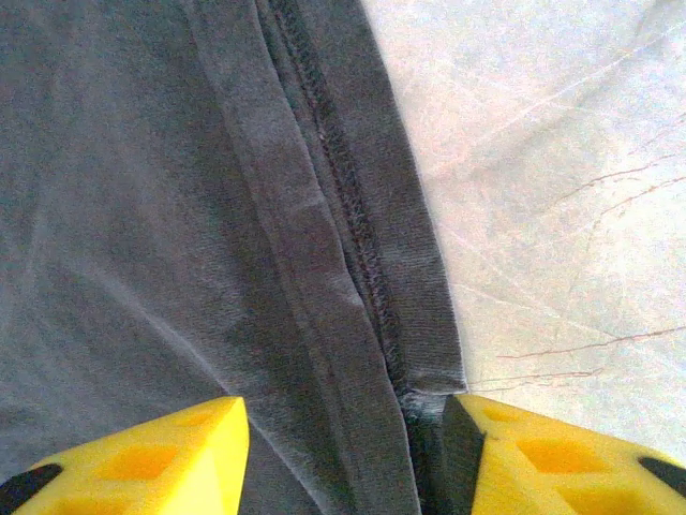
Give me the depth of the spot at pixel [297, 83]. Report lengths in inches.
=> Depth: 4.5 inches.
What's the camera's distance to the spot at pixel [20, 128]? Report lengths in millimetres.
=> Its depth is about 162 millimetres.
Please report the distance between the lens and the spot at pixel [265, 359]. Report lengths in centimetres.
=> The depth is 13.2 centimetres.
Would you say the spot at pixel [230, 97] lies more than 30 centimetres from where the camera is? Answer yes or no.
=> No.
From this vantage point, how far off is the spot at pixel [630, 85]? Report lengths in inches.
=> Estimated at 3.4 inches.
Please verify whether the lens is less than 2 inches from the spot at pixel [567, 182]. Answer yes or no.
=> No.
